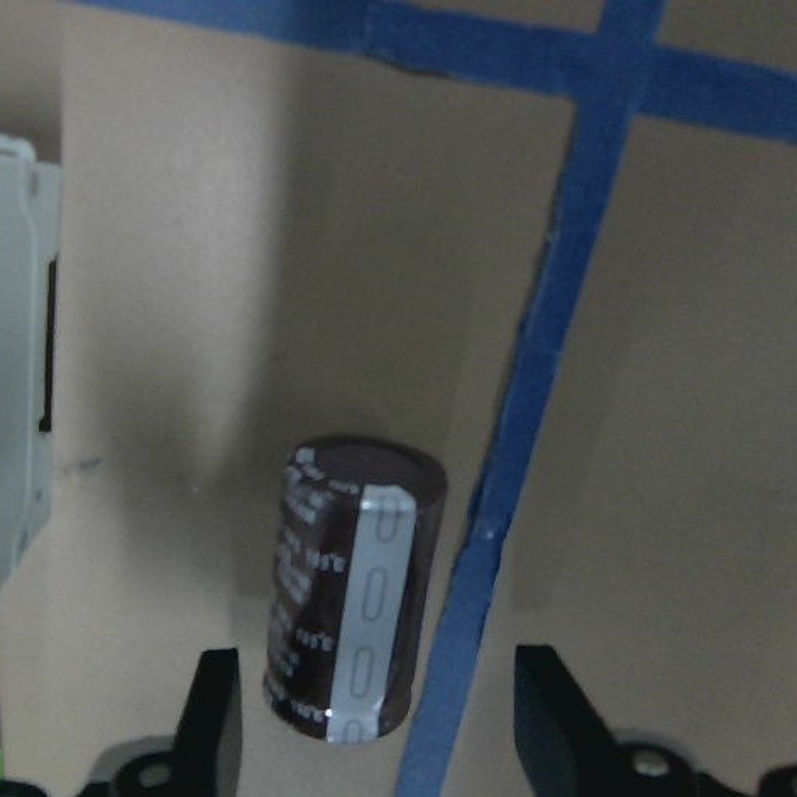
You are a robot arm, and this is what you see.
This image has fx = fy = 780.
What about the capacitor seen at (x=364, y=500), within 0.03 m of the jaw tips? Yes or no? No
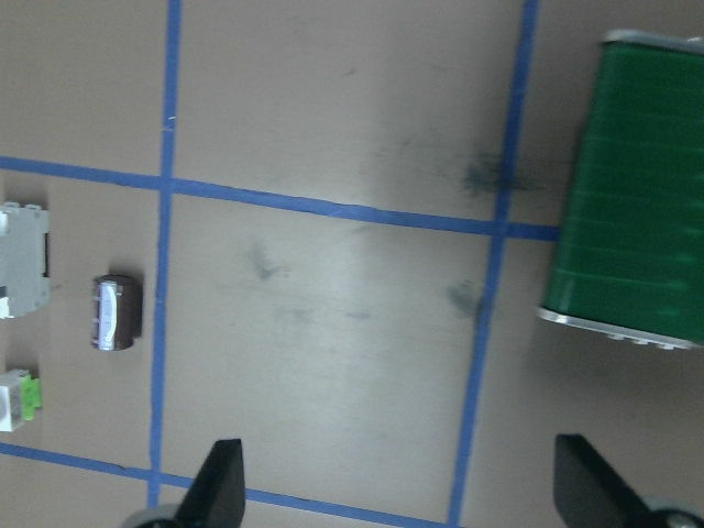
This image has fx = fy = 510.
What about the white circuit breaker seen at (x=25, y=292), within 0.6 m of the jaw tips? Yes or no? Yes
